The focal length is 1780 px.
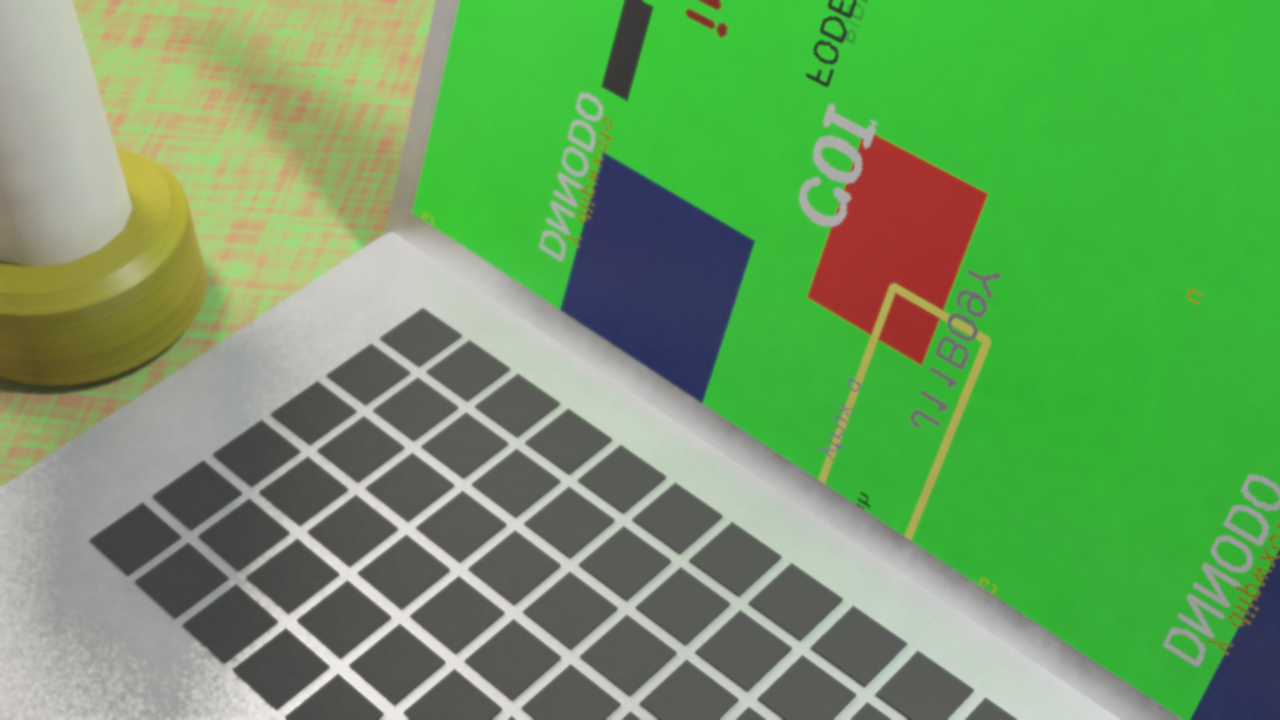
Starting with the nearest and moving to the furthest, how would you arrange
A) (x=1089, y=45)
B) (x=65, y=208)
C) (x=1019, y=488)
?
(x=1089, y=45), (x=1019, y=488), (x=65, y=208)

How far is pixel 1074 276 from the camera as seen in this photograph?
0.383 metres

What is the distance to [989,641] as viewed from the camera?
0.415 metres

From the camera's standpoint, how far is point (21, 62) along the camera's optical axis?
0.434 m

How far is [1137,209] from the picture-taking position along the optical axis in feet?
1.216

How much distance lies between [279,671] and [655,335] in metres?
0.128

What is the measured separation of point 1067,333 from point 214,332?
24.7 centimetres

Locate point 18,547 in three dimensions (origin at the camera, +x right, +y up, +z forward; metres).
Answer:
(-0.154, -0.046, 0.439)

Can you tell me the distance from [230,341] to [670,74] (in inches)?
5.71

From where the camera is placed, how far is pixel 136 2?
62.4cm

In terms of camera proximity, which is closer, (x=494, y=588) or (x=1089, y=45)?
(x=1089, y=45)

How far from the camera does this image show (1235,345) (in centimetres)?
36.3

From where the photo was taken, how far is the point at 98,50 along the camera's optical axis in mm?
605

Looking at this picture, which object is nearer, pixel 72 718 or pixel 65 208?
pixel 72 718

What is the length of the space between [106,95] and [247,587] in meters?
0.227

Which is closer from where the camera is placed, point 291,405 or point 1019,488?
point 1019,488

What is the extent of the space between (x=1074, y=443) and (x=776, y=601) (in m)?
0.081

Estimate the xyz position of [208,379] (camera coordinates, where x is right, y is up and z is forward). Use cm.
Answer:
(-11.6, -0.5, 47.8)

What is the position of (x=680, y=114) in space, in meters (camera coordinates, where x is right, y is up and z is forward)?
(0.010, 0.061, 0.442)

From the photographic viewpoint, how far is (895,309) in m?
0.414

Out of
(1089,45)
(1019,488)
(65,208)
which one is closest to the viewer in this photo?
(1089,45)

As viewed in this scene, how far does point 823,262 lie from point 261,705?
0.547ft

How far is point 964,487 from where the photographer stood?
0.412 metres
